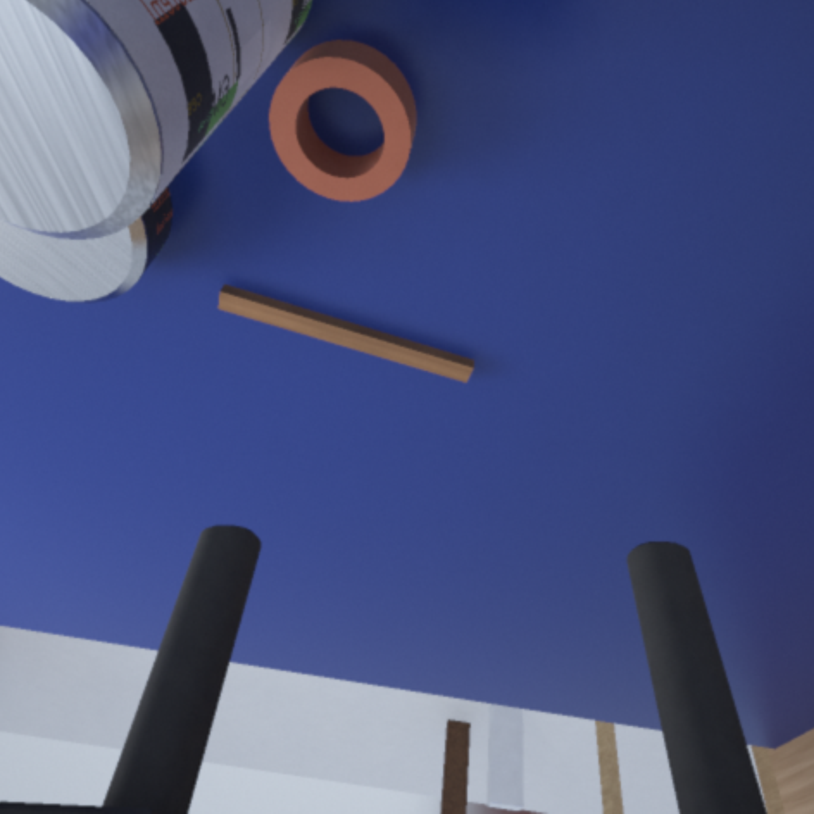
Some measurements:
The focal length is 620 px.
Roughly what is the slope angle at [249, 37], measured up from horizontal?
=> 90 degrees
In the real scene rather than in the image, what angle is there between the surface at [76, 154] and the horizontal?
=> 0 degrees
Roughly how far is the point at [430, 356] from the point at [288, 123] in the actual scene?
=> 126 mm
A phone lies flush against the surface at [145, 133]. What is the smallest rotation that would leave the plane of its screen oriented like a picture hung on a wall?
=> 45 degrees
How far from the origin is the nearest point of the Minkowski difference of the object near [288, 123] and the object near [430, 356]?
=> 72 mm
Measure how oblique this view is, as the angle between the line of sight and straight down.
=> 46 degrees
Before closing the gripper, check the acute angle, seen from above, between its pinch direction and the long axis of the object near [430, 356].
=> 17 degrees
